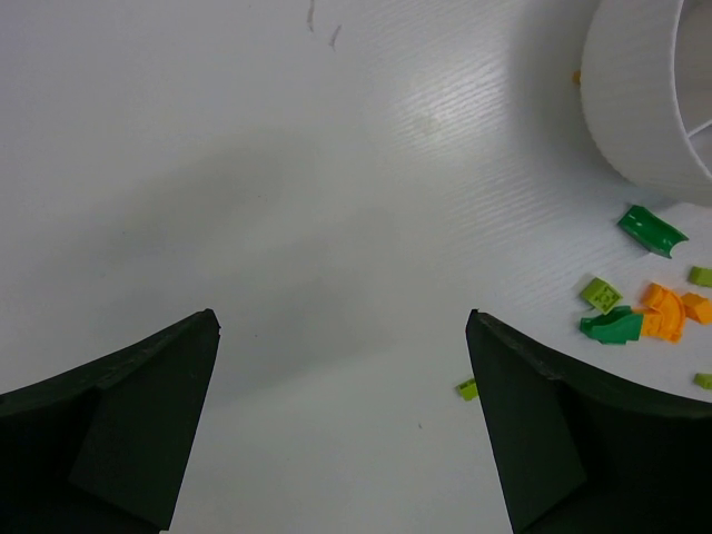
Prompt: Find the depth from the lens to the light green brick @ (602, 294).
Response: Maybe 11.0 in.

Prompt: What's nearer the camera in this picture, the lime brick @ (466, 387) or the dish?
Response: Closer: the dish

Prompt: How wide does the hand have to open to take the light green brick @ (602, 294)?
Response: That'd be about 0.8 in.

